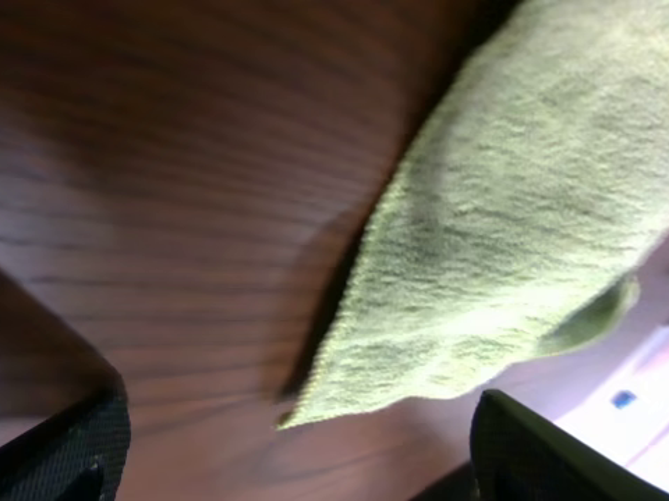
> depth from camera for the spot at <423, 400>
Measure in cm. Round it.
roughly 24 cm
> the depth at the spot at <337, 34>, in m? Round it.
roughly 0.07 m
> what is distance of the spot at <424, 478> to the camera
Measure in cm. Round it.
roughly 39 cm
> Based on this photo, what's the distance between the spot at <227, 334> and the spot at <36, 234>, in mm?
roughly 51 mm
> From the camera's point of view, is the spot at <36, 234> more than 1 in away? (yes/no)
yes
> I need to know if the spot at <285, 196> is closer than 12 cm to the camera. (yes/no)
yes
